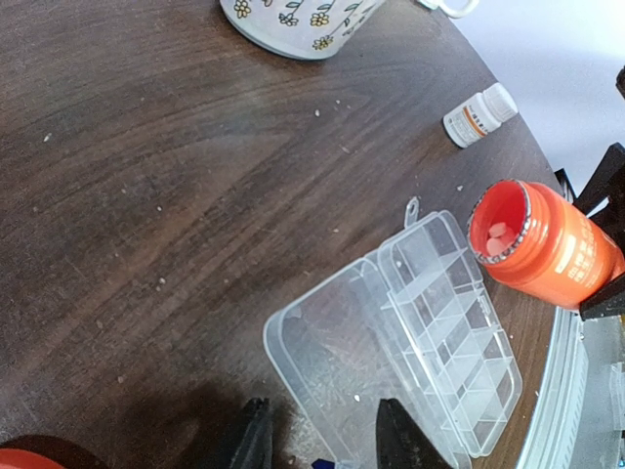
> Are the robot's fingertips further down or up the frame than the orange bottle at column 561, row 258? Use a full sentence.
The robot's fingertips are further down in the frame.
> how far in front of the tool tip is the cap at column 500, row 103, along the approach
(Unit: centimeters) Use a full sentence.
Counting only the direction the gripper points, the cap at column 500, row 103 is ahead of the jaw tips by 17.1 cm.
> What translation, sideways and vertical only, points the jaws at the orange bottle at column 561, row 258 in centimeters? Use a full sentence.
To face the orange bottle at column 561, row 258 head-on, the hand should translate 10.7 cm right and 3.1 cm up.
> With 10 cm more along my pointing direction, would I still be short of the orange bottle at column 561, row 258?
no
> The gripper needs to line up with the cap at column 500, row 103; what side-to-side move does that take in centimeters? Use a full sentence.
The lateral move that lines the hand up with the cap at column 500, row 103 is 13.3 cm right.
